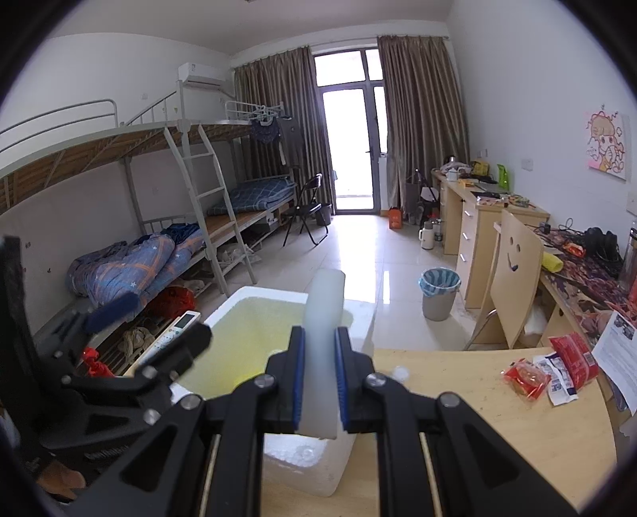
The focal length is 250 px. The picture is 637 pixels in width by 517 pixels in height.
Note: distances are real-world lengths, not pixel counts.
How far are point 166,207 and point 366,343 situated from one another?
9.512ft

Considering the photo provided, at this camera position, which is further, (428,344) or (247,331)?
(428,344)

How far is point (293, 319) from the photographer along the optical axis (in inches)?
10.92

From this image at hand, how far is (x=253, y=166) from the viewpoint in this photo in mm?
3555

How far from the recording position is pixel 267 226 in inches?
118.09

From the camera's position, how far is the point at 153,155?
2040 millimetres

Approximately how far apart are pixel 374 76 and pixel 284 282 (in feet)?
10.053

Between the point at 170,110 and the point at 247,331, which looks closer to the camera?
the point at 247,331

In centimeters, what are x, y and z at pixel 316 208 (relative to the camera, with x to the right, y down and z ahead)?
(-3.4, -72.0, 278.0)

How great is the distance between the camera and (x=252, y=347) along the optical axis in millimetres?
294

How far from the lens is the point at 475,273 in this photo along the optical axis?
4.378 feet

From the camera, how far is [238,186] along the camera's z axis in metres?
3.360

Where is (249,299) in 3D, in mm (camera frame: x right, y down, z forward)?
(-84, 35, 286)

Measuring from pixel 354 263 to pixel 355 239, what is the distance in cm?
58.0

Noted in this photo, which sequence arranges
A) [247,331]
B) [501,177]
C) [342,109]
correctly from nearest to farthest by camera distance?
[247,331] → [501,177] → [342,109]

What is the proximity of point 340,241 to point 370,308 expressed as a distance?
8.365 ft

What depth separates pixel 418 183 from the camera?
2.729 metres

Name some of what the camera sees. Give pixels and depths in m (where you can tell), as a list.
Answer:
- wooden chair (514, 278): 0.656 m
- remote control (177, 330)
- bin (438, 294): 1.326 m
- paper sheet (617, 358)
- white foam tube (323, 342): 0.117 m
